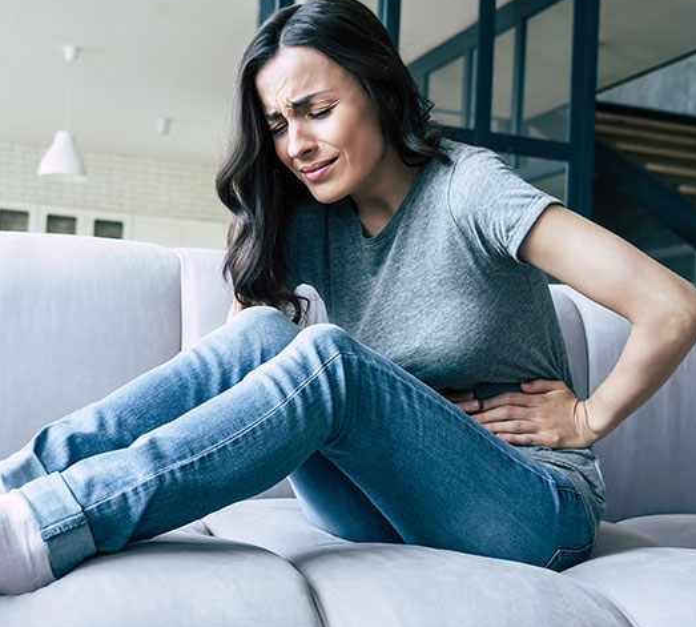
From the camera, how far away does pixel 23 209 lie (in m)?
8.95

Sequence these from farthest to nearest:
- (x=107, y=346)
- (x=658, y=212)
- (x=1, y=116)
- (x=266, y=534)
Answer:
1. (x=1, y=116)
2. (x=658, y=212)
3. (x=107, y=346)
4. (x=266, y=534)

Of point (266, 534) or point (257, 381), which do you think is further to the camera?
point (266, 534)

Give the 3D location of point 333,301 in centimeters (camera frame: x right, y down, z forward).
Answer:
(-2, -2, 149)

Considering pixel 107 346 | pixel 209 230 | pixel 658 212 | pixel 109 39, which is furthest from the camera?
pixel 209 230

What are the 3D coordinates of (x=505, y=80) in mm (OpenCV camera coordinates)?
(667, -989, 3878)

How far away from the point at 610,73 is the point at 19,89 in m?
4.46

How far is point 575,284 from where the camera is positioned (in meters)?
1.18

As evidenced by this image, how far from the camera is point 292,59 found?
1329 mm

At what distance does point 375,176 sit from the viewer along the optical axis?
1.39 meters

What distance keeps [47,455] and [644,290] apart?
745 mm

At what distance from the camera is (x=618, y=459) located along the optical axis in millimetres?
1890

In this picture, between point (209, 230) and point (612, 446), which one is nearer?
point (612, 446)

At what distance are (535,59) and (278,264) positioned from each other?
2829mm

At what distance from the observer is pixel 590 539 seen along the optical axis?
124 cm

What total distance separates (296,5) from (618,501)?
3.84 feet

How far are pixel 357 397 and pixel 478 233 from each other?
1.10 feet

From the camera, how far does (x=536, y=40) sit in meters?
3.96

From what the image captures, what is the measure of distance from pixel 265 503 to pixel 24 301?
553 millimetres

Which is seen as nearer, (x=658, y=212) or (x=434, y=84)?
(x=434, y=84)

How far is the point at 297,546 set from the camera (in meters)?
1.21

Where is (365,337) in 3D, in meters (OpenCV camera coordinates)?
(0.03, 0.04, 1.40)

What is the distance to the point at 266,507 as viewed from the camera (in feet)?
5.06
